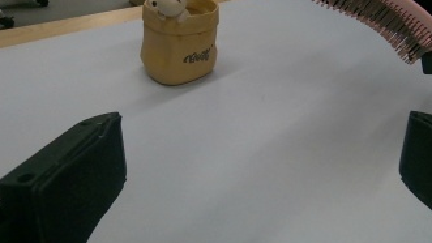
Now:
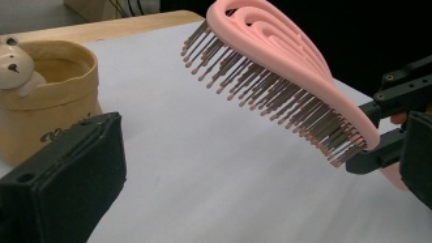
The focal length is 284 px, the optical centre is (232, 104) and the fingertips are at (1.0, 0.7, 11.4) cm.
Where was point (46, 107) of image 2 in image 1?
[190, 34]
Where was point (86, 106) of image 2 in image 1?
[210, 39]
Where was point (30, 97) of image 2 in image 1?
[182, 24]
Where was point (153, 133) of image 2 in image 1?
[249, 69]
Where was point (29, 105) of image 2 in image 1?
[181, 31]
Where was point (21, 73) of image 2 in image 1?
[182, 4]
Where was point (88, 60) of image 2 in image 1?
[208, 6]
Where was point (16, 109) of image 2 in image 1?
[172, 33]
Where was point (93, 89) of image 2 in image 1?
[215, 26]
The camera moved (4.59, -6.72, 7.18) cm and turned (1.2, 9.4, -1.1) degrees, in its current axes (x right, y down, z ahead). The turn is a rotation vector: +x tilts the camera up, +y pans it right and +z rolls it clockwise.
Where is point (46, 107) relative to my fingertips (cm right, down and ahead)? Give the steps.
Same point in image 1: (190, 34)
Lens distortion: small
Without the rotation = (190, 34) rotated by (-1.2, -9.4, 1.1) degrees = (142, 36)
Disparity in x = 142 - 46 = 96 px
Pixels from centre = 142 - 232 = -90 px
Depth = (focal length · move right - pixels from centre · move ahead) / disparity = (284 · 4.59 - (-90) · 7.18) / 96 = (1303.56 - (-646.2)) / 96 = 1949.76 / 96 = 20.3 cm
Right of the camera = (x - centre x) · depth / focal length = (46 - 232) · 20.3 / 284 = -13.3 cm
Down from the camera = (y - centre y) · depth / focal length = (107 - 104) · 20.3 / 284 = 0.2 cm
Offset = (right, down, depth) - fingertips = (-13.3, 0.2, 20.3) - (1.0, 0.7, 11.4) = (-14.3, -0.5, 8.9) cm
Is that point where the fingertips would close? no
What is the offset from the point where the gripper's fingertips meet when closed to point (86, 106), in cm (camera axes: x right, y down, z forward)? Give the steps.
Same point in image 1: (210, 39)
Lens distortion: small
Without the rotation = (210, 39) rotated by (-1.2, -9.4, 1.1) degrees = (164, 43)
Disparity in x = 164 - 86 = 78 px
Pixels from centre = 164 - 232 = -68 px
Depth = (focal length · move right - pixels from centre · move ahead) / disparity = (284 · 4.59 - (-68) · 7.18) / 78 = (1303.56 - (-488.24)) / 78 = 1791.8 / 78 = 23.0 cm
Right of the camera = (x - centre x) · depth / focal length = (86 - 232) · 23.0 / 284 = -11.8 cm
Down from the camera = (y - centre y) · depth / focal length = (106 - 104) · 23.0 / 284 = 0.2 cm
Offset = (right, down, depth) - fingertips = (-11.8, 0.2, 23.0) - (1.0, 0.7, 11.4) = (-12.8, -0.5, 11.6) cm
Is that point where the fingertips would close? no
